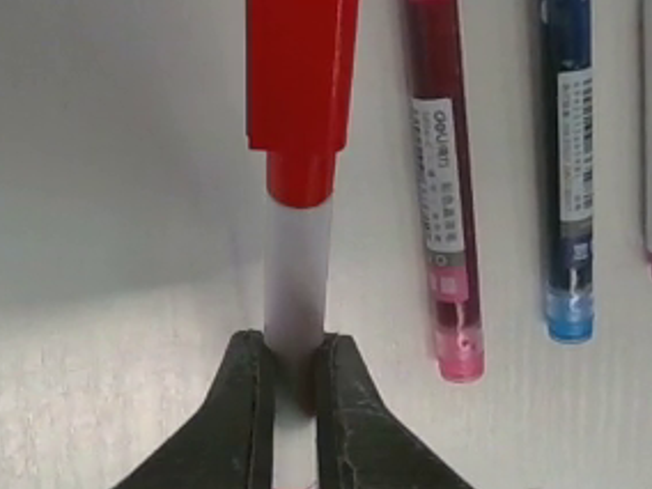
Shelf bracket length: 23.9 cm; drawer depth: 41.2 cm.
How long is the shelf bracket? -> The shelf bracket is 23.9 cm long.
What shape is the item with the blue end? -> It is a long, thin cylinder.
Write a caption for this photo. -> A gripper with dark fingers holds a red and white object beside pens lying on a pale surface.
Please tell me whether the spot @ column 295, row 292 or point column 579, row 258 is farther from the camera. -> Point column 579, row 258.
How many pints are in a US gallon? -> There are 8 US pints in a US gallon.
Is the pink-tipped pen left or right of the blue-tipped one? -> Left
